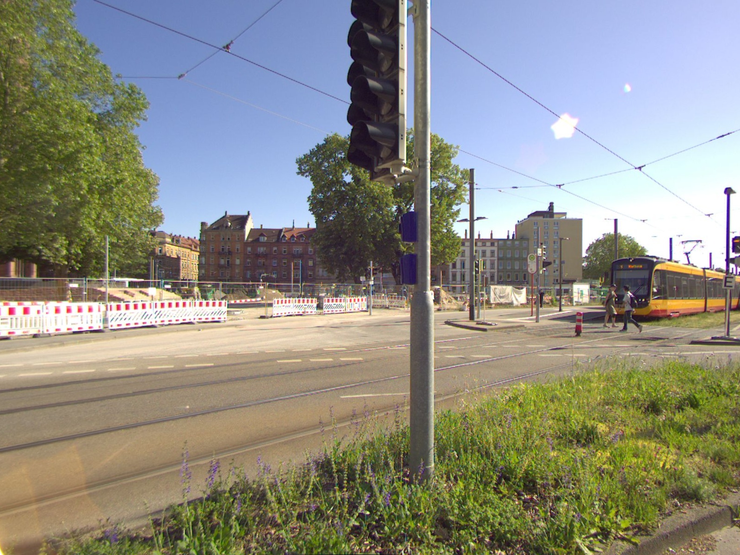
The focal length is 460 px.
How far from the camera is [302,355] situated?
32.5 feet

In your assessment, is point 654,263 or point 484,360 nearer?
point 484,360

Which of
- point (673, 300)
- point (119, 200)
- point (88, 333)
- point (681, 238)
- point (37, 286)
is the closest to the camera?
point (88, 333)

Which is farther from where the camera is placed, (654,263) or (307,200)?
(307,200)

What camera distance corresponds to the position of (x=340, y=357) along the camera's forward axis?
380 inches

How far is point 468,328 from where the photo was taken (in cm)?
1718

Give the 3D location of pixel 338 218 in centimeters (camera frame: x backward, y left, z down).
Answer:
(-5084, 358, -626)

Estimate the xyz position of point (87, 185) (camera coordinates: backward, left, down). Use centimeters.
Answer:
(-2752, 1739, -547)

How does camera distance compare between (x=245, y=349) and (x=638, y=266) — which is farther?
(x=638, y=266)

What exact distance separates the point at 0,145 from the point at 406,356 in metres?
26.6

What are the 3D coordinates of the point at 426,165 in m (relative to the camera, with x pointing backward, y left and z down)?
(-3.06, -0.38, -0.72)

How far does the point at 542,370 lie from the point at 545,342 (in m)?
4.97

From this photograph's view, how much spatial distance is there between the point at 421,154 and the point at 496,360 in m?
7.25

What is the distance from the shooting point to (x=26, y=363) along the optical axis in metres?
8.83

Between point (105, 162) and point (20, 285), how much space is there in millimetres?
34148

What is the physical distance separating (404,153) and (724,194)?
1640 centimetres

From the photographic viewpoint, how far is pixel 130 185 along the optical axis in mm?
31838

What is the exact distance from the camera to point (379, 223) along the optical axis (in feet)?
162

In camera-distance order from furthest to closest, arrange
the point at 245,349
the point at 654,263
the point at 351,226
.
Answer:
the point at 351,226 → the point at 654,263 → the point at 245,349

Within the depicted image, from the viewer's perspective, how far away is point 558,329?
16.9 m

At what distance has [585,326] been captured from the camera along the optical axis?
18858mm

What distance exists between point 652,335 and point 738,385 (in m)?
10.2

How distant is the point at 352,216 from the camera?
157 feet
